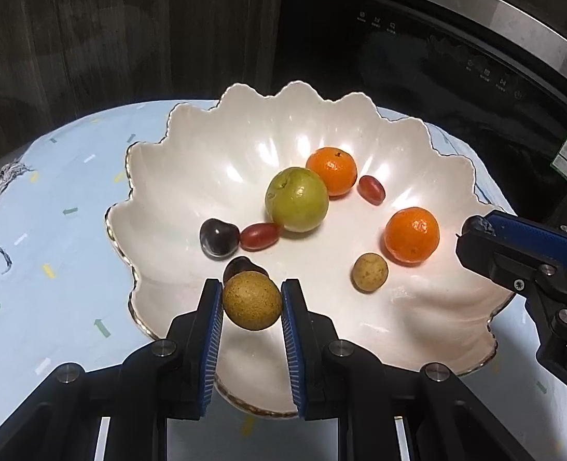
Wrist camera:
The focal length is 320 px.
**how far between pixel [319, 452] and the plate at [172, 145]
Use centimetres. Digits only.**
23.9

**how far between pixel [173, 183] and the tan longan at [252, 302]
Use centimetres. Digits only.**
15.2

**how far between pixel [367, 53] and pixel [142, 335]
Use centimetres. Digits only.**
50.8

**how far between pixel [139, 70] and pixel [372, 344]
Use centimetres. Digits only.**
49.0

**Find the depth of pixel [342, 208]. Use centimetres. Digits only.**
27.7

